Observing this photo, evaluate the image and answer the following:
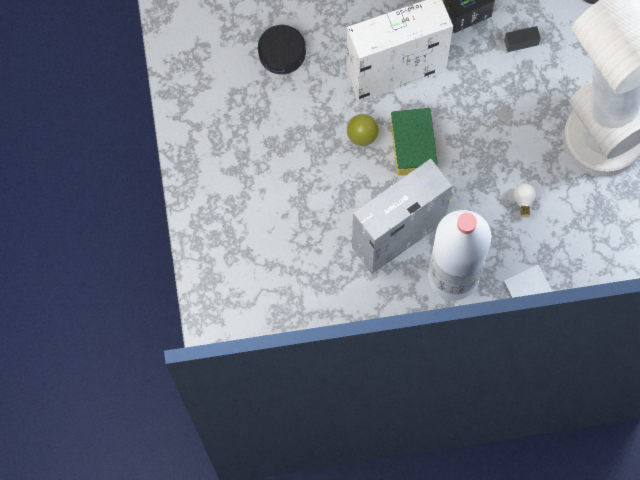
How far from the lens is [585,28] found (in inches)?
94.84

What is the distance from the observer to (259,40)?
293.6 centimetres

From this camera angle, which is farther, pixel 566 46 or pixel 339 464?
pixel 339 464

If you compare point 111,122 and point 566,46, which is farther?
point 111,122

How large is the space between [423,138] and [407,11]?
23.3 centimetres

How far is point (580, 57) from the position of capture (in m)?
2.955

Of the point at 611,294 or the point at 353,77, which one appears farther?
the point at 353,77

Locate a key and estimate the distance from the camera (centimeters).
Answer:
(501, 117), 292.0 centimeters

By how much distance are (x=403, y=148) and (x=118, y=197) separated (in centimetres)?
110.4

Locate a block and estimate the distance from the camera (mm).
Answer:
(522,39), 2930 mm

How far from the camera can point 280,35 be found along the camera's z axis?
2.936 metres

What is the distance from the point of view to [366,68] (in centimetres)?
279.9

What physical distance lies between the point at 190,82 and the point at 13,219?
978 mm

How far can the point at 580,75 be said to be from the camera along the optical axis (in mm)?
2945

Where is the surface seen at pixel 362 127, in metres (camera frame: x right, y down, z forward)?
(0.074, -0.195, 2.861)

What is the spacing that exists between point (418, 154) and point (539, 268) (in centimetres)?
28.6

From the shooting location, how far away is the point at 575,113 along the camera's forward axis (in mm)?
2887

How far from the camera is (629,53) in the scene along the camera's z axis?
7.787 ft

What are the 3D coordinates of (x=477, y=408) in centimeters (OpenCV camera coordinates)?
(30.5, 32.6, 319.6)
